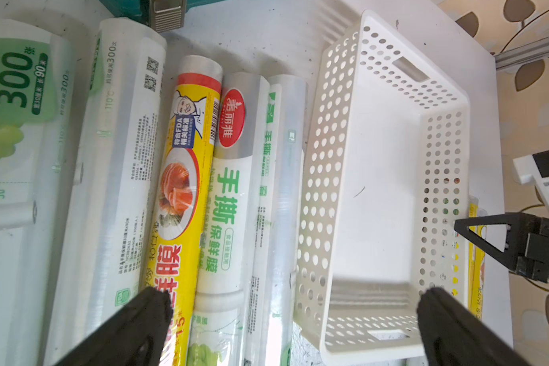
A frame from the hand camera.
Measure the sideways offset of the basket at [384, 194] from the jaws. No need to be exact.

14 centimeters to the right.

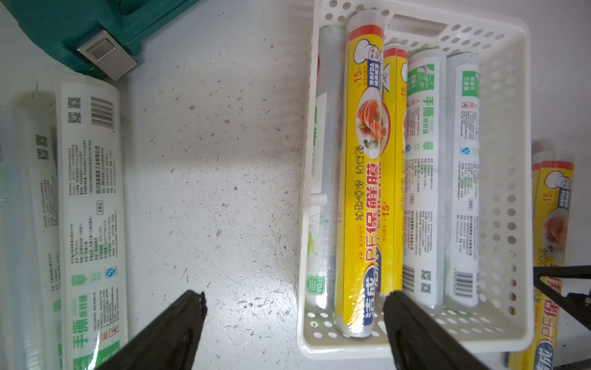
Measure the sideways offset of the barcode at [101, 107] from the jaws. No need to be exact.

20 centimeters to the left.

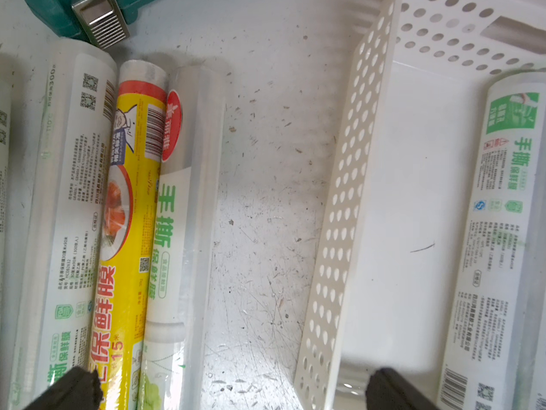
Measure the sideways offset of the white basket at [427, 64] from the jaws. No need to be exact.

19 centimeters to the right.

